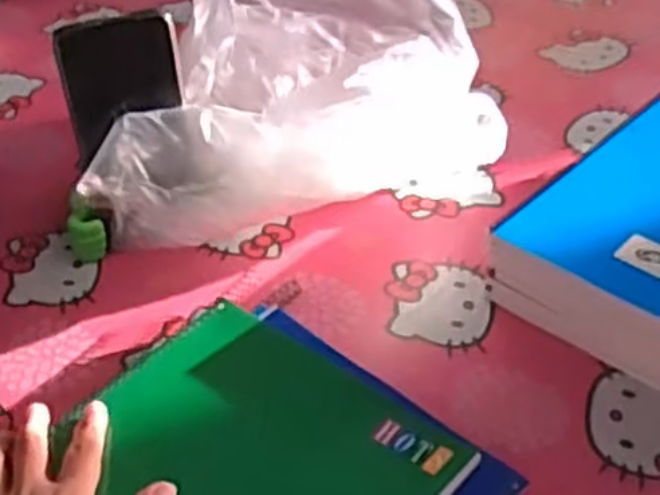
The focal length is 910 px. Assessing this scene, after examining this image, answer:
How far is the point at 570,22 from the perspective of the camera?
93.3 centimetres

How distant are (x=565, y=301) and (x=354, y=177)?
0.528 feet

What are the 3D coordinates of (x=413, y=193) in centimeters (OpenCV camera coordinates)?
(6.5, -4.1, 71.9)

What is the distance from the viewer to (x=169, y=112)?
2.035 feet

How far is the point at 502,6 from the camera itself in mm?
962

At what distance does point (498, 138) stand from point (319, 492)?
0.321 m

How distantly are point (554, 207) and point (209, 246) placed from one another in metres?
0.247

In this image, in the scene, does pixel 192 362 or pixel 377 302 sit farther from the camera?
pixel 377 302

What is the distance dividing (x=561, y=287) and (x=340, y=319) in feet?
0.470

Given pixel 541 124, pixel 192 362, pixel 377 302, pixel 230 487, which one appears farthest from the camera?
pixel 541 124

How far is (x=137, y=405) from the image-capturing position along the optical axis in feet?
1.720

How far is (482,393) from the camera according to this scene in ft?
1.801

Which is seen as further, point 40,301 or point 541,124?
point 541,124

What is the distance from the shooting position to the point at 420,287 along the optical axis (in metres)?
0.626

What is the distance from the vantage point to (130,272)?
64.7 cm

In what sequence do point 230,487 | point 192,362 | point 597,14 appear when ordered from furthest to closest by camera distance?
point 597,14, point 192,362, point 230,487

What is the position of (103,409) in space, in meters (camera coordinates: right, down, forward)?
(-0.129, 0.093, 0.517)

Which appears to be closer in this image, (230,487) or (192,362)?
(230,487)

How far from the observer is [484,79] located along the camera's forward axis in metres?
0.833

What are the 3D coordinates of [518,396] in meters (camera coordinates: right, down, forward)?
(0.113, 0.090, 0.547)

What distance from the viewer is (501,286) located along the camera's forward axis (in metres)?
0.601

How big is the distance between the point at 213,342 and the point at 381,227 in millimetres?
176

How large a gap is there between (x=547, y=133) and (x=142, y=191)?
0.345 metres
